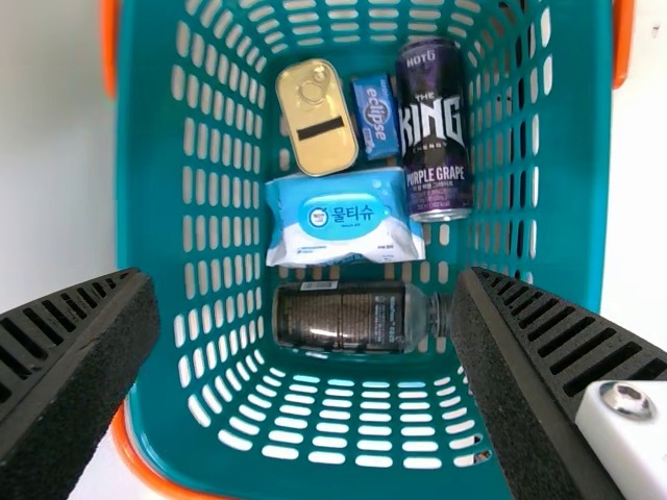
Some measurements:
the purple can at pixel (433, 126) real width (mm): 57
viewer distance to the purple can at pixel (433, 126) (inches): 13
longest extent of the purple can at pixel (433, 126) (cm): 16
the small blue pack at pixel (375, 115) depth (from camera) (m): 0.38
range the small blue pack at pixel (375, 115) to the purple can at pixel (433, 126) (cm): 7
